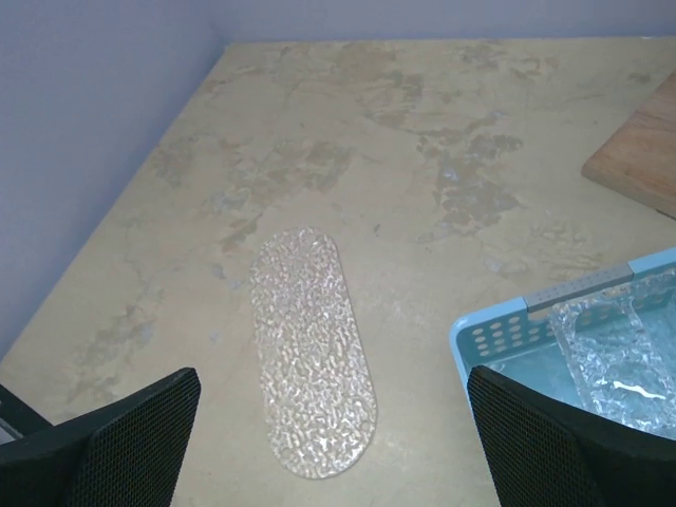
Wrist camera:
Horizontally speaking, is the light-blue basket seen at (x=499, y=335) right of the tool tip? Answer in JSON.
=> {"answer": true}
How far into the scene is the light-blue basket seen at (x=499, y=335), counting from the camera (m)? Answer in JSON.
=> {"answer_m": 0.380}
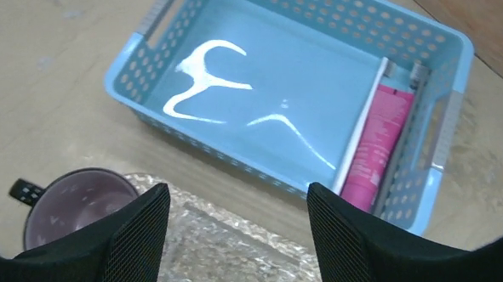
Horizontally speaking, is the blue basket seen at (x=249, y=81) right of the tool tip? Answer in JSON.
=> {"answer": true}
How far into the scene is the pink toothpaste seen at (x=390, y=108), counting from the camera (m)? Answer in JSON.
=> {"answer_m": 0.398}
